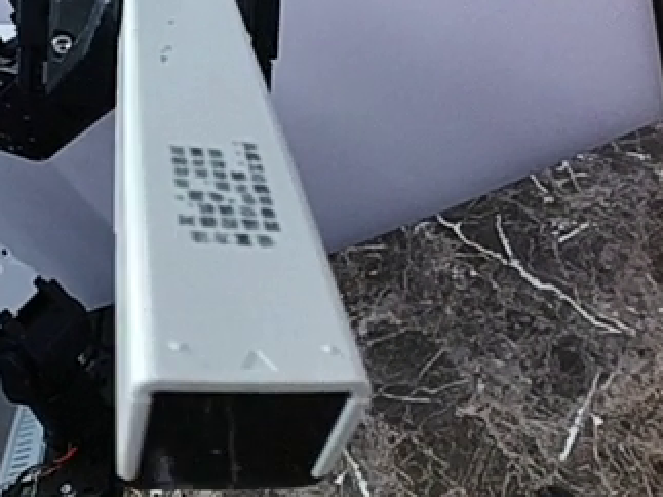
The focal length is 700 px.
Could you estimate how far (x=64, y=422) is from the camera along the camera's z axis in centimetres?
57.7

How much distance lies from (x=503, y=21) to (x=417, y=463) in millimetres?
491

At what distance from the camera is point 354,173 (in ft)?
2.559

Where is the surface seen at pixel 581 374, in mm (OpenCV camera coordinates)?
(191, 97, 510)

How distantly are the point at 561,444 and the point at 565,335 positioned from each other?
11.3cm

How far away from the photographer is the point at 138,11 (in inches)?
5.83

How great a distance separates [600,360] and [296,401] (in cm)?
48.7

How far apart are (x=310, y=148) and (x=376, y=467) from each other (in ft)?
1.233

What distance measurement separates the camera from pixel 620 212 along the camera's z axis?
0.660m

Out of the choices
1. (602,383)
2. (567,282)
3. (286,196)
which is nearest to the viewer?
(286,196)

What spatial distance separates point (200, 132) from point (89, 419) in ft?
1.773

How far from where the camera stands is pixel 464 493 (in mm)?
455

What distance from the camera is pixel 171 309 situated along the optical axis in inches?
3.27

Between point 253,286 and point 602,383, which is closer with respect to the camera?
point 253,286

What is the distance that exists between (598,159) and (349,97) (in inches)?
11.44

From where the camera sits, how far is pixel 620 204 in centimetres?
67.1

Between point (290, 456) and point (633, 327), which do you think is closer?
point (290, 456)

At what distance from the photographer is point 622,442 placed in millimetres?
445

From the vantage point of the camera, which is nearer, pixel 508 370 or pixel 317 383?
pixel 317 383

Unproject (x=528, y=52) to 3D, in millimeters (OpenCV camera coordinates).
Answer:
(229, -217, 764)

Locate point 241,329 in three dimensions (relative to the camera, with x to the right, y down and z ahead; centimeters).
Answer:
(-1.1, 1.0, 8.3)

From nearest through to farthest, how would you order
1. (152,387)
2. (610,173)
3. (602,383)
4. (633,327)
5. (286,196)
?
(152,387) → (286,196) → (602,383) → (633,327) → (610,173)

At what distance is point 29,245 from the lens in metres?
0.754
